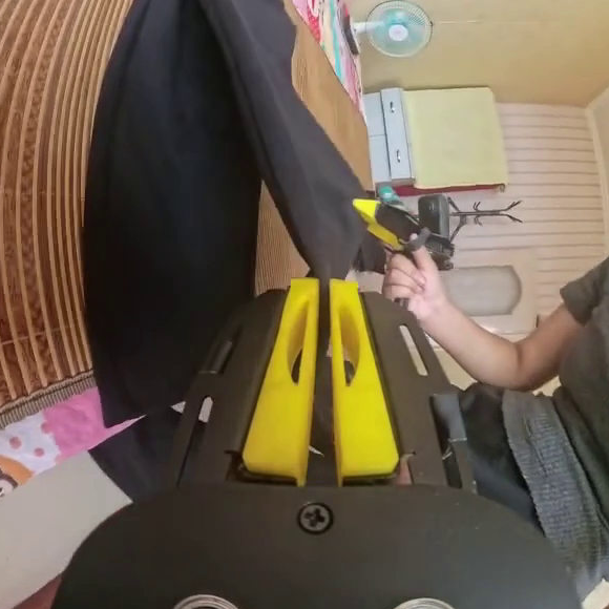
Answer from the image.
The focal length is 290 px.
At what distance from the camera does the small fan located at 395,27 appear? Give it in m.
1.18 m.
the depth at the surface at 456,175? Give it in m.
2.45 m.
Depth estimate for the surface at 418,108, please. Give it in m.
2.37 m.
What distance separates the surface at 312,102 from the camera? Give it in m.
0.77 m.
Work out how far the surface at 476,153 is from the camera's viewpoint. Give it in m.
2.32 m.
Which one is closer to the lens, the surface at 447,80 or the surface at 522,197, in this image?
The surface at 447,80.
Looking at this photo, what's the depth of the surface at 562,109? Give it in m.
2.07 m.
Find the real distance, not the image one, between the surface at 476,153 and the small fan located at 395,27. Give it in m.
1.64 m.
